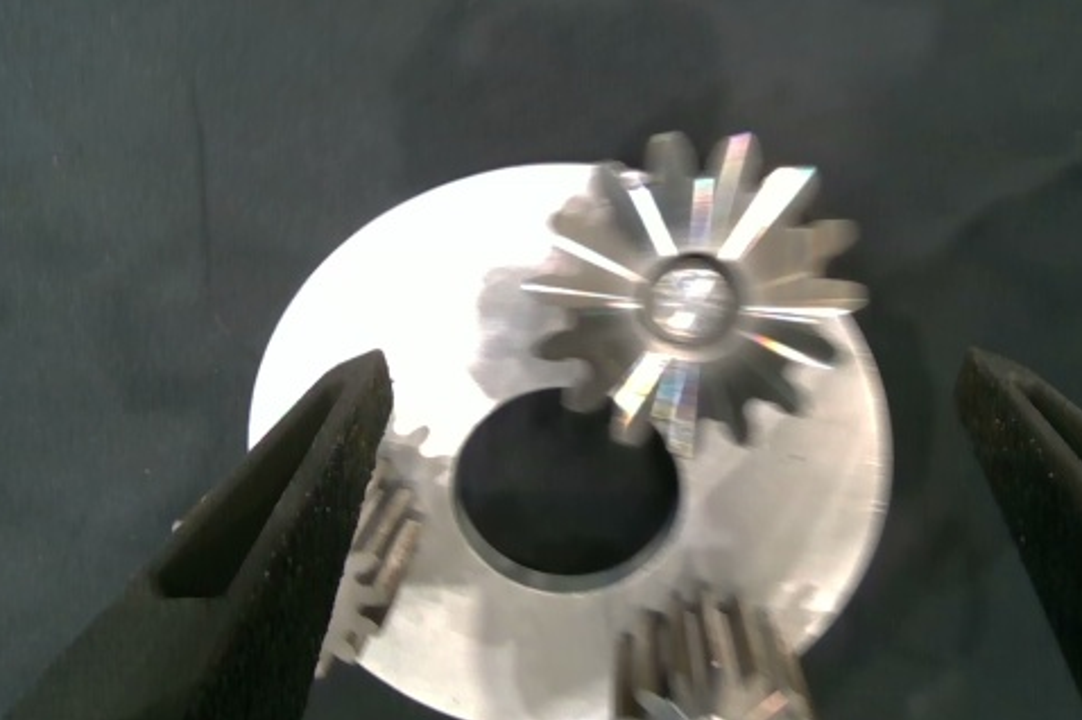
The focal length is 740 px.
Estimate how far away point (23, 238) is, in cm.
14.8
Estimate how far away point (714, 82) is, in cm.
13.6
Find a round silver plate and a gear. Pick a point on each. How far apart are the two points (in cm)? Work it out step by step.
Round silver plate: at (492, 646), depth ~ 17.3 cm
Gear: at (698, 295), depth ~ 11.4 cm
Difference across the image ~ 8.4 cm
Depth difference = 17.3 - 11.4 = 5.9 cm
Distance = sqrt(difference across the image**2 + depth difference**2) = sqrt(8.4**2 + 5.9**2) = 10.3 cm
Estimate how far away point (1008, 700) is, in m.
0.187
